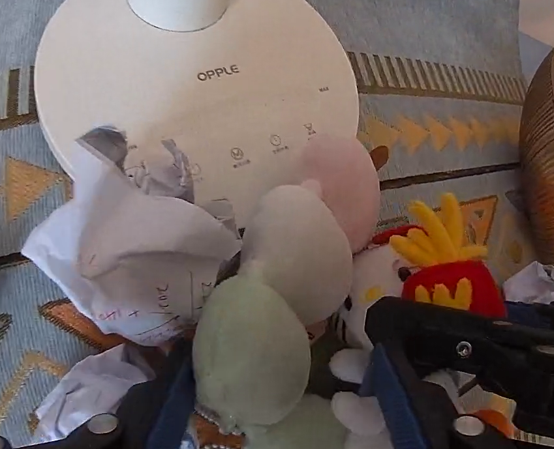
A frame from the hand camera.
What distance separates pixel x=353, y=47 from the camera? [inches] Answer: approximately 9.1 inches
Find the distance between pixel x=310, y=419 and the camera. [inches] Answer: approximately 5.1 inches
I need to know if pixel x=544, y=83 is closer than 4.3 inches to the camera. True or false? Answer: false
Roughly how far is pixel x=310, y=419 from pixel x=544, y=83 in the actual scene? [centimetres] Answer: approximately 25.0 centimetres
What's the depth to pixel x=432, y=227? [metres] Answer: approximately 0.137 metres
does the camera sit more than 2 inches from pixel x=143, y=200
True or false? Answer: true
